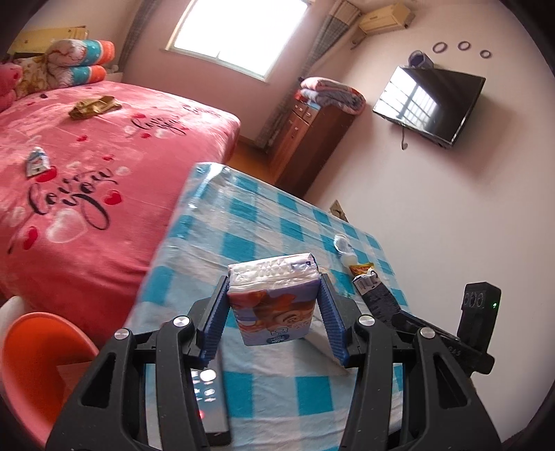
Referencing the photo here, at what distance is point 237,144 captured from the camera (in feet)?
8.10

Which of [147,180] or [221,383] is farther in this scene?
[147,180]

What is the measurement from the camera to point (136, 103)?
917 mm

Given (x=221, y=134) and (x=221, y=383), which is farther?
(x=221, y=134)

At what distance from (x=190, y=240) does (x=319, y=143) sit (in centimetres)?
160.8

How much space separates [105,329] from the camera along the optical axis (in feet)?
0.80

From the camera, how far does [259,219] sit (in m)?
0.43

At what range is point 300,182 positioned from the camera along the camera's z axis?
1878 millimetres

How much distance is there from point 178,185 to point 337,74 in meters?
2.57

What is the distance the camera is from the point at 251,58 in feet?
6.65

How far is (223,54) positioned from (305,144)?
1.77m

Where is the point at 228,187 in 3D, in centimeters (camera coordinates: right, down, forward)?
(-10.1, -8.7, 45.8)

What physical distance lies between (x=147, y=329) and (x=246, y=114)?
273.0 centimetres

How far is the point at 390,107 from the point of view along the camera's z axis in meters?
1.01

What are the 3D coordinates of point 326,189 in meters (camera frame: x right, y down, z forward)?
(0.415, -0.295, 1.628)

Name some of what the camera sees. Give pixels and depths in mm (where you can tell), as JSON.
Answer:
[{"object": "orange tub", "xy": [34, 364]}, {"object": "small purple drink carton", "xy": [274, 305], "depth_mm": 106}, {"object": "blue-checked table", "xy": [243, 215], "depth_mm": 411}, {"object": "smartphone", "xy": [207, 391], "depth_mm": 153}, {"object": "pink bed", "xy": [104, 173], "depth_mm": 432}, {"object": "gold wrapper", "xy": [93, 106]}]

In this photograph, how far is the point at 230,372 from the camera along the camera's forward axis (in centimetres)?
18.6

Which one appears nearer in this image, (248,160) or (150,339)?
(150,339)
